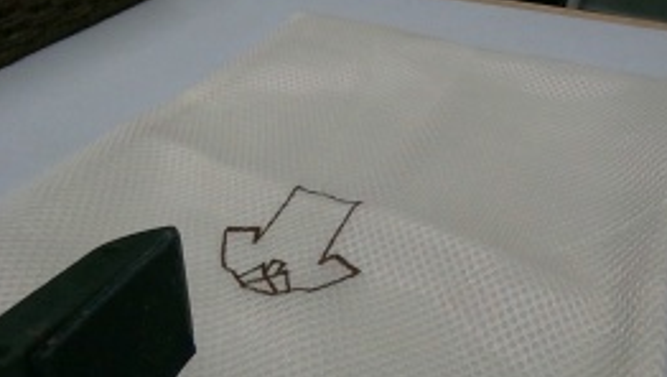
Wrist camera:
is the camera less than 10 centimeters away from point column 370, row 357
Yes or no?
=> no
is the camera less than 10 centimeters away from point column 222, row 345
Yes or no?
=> no
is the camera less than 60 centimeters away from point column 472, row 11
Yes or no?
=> yes
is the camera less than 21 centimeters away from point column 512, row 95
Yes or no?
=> no
